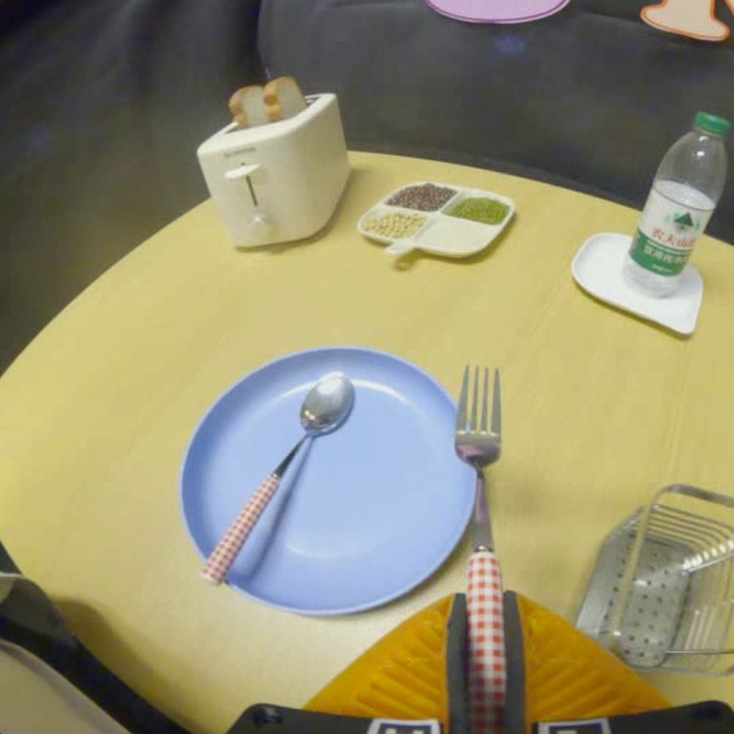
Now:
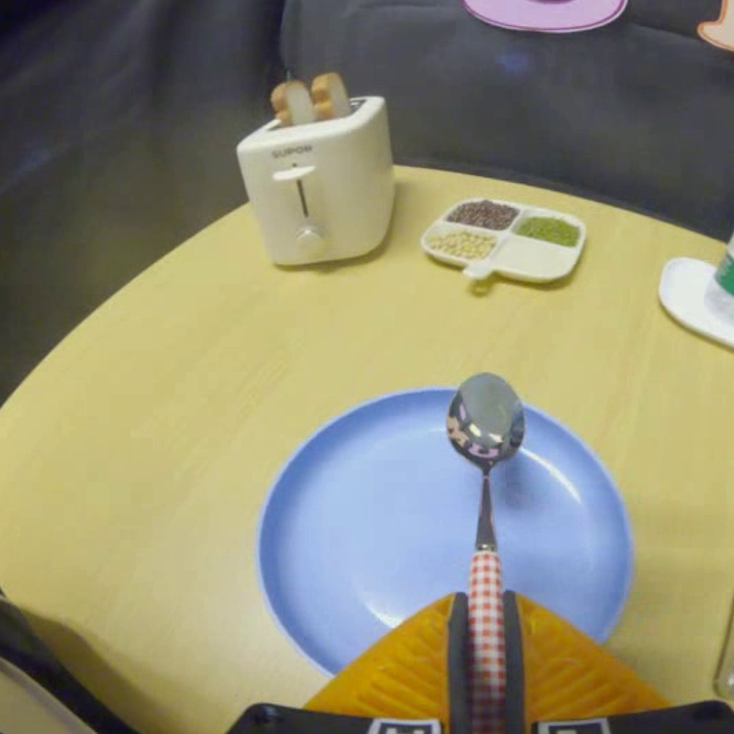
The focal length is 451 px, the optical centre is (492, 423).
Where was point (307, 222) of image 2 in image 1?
[257, 211]
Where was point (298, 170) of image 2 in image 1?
[245, 168]
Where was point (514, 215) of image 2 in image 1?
[450, 197]
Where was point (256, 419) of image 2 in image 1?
[205, 380]
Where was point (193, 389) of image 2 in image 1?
[159, 356]
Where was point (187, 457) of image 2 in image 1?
[150, 412]
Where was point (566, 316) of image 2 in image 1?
[479, 288]
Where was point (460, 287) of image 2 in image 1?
[387, 263]
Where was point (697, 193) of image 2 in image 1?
[641, 171]
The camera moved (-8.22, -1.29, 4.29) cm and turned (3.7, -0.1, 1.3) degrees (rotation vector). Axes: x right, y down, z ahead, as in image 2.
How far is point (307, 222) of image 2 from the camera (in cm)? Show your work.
In image 1: (257, 211)
Lens distortion: too large to triangulate
Depth ≈ 36.2 cm
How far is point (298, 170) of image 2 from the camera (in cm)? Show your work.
In image 1: (245, 168)
Lens distortion: too large to triangulate
Depth ≈ 30.9 cm
